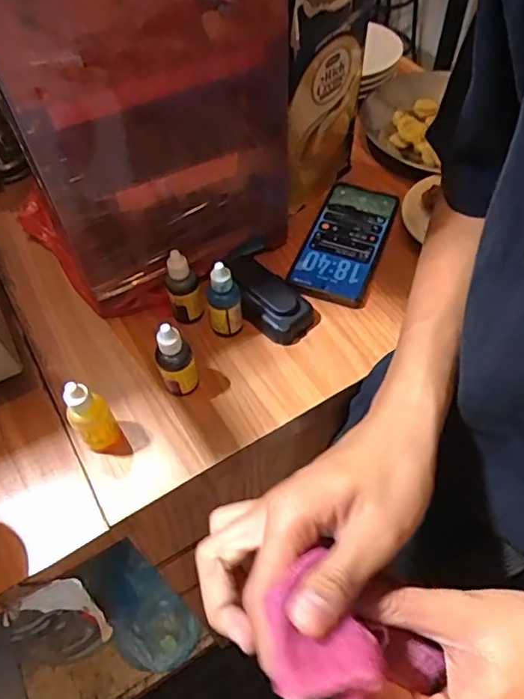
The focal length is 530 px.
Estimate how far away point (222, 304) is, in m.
0.463
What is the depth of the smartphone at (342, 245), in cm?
56.4
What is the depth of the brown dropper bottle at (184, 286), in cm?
48.8
